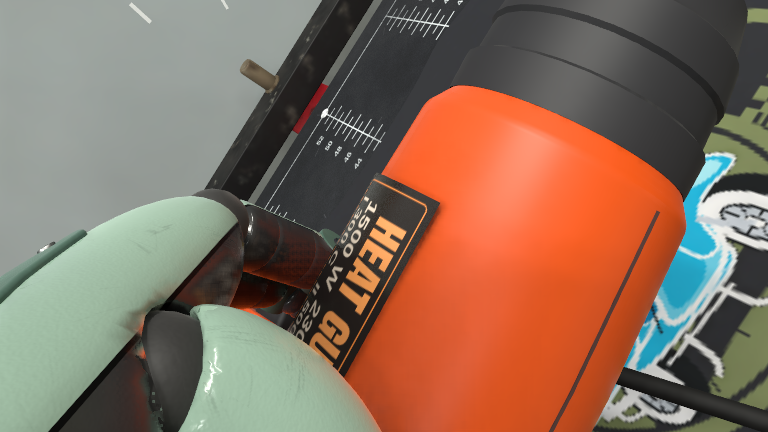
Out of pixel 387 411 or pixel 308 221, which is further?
pixel 308 221

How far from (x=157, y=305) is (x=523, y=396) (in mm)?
62

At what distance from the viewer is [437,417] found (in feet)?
0.343

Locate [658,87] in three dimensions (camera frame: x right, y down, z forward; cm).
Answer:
(5.0, -2.3, 11.0)

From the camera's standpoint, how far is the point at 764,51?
298mm

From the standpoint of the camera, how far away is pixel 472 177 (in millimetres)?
110

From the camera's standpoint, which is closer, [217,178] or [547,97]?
[547,97]

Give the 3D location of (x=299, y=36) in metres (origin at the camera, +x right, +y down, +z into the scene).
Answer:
(-0.094, -0.200, 0.680)

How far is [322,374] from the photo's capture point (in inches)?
3.26

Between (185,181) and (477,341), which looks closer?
(477,341)

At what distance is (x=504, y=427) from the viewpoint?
10.5 centimetres

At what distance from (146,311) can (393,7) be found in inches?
22.00

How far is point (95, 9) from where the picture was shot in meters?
0.622

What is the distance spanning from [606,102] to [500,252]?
0.033 meters

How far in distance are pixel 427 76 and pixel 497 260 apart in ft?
1.348

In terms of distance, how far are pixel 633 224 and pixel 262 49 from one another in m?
0.670

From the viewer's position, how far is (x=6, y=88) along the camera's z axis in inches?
23.96

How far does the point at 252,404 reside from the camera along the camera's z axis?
0.243 feet

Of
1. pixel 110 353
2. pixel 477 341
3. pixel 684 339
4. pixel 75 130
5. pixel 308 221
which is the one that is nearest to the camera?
pixel 110 353

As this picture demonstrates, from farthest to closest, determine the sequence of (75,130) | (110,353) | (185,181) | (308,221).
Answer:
(185,181) > (75,130) > (308,221) > (110,353)

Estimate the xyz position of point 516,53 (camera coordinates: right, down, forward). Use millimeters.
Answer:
(25, -31, 116)

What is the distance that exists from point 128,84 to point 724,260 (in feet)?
1.977

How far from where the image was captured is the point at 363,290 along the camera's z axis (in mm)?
114
